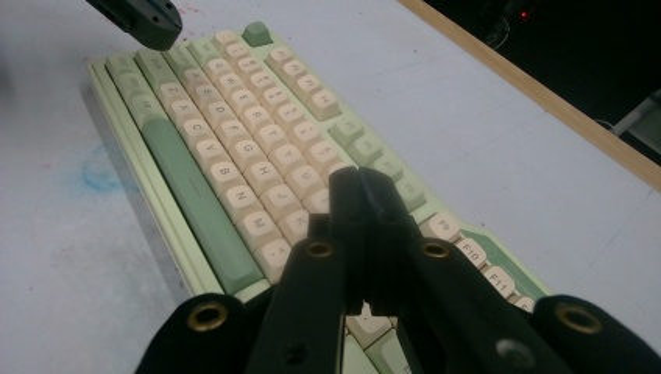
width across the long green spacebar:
1.7 cm
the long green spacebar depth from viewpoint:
15.6 cm
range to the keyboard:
20.6 cm
